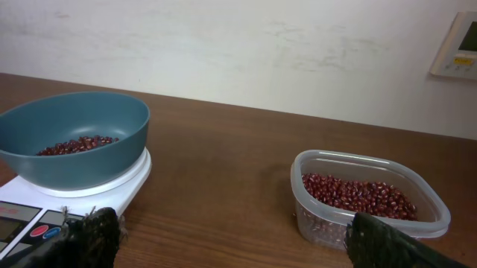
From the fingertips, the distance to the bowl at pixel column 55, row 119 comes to 36.4 cm.
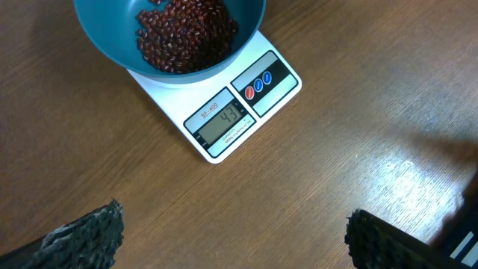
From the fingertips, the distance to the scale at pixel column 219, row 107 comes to 20.3 cm.
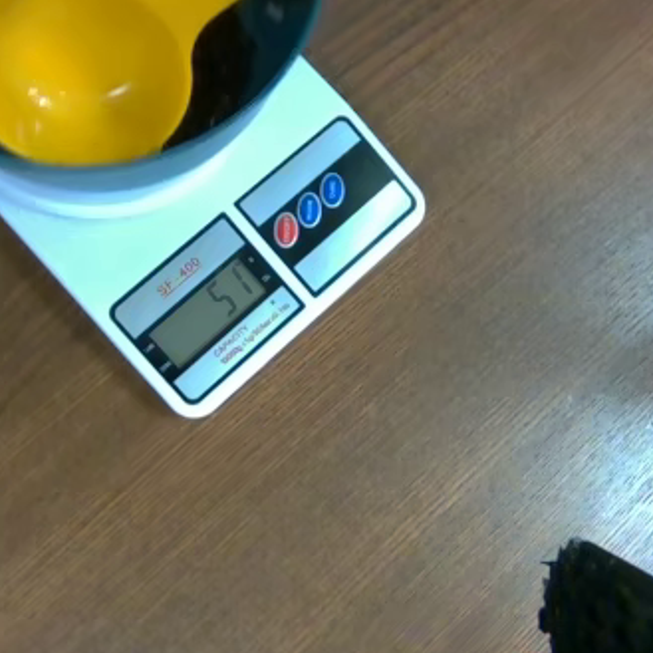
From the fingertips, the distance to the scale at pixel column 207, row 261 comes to 20.4 cm.
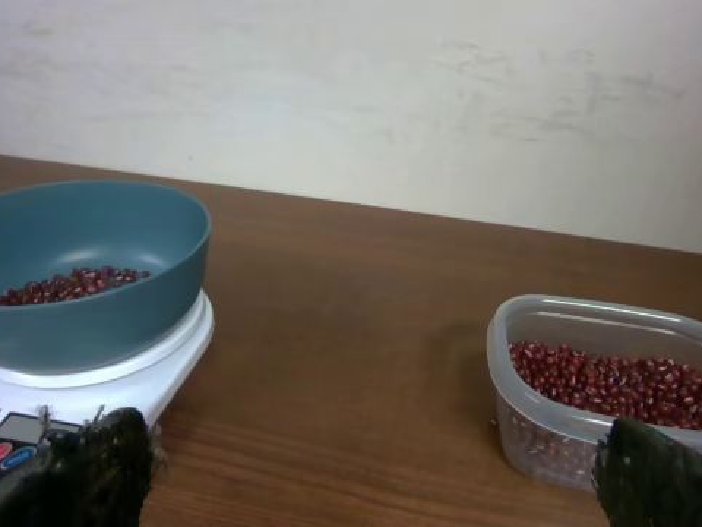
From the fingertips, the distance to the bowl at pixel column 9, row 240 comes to 36.2 cm.
